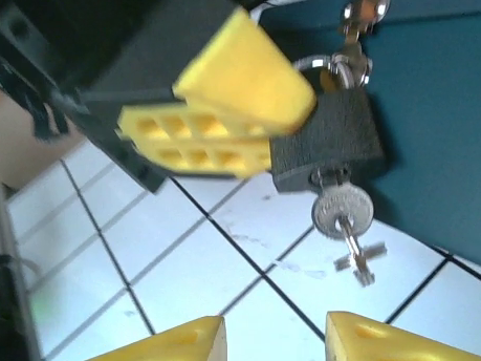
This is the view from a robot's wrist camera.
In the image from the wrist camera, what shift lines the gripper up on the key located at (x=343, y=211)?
1.9 centimeters right / 1.6 centimeters up
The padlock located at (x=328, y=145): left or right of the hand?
right
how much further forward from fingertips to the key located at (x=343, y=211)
2.8 centimeters
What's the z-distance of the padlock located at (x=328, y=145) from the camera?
11.6 centimeters
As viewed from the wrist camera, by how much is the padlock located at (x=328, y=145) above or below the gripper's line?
3.0 centimeters up
